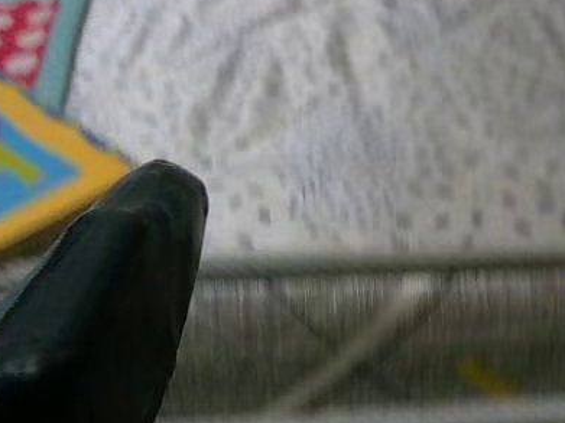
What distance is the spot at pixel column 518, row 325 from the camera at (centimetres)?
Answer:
23.9 centimetres
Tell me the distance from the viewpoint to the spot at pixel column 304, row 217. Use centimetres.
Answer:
26.2 centimetres
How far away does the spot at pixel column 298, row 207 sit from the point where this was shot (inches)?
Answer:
10.5 inches
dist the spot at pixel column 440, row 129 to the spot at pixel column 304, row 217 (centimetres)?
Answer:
10.1 centimetres
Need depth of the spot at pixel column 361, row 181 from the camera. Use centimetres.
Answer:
27.8 centimetres
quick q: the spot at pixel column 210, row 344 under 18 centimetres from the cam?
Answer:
No
